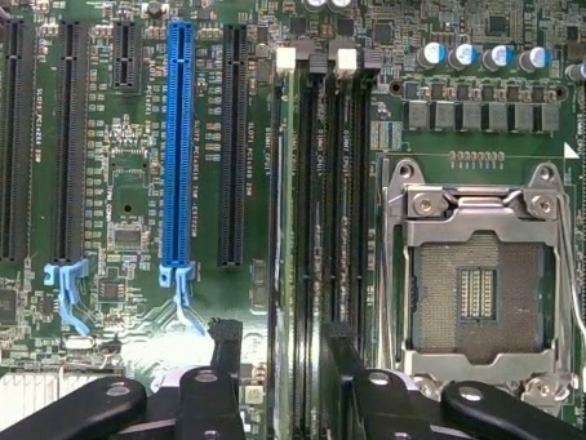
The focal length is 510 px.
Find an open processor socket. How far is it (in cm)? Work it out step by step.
Position in the image: (478, 284)
Edges: (379, 283), (576, 288)
Span in the image = √((576 − 379)² + (288 − 283)²) = 197 px
Physical span ≈ 7.6 cm
Distance = focal length × physical span / span in the image = 510 × 7.6 / 197 = 19.7 cm
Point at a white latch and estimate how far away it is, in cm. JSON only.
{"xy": [287, 61], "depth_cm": 18.0}
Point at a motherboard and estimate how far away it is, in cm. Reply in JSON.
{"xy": [128, 207], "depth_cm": 19.6}
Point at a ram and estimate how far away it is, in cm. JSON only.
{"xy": [288, 220], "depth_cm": 19.5}
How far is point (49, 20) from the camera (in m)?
0.20
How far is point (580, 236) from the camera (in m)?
0.20
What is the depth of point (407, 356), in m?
0.19
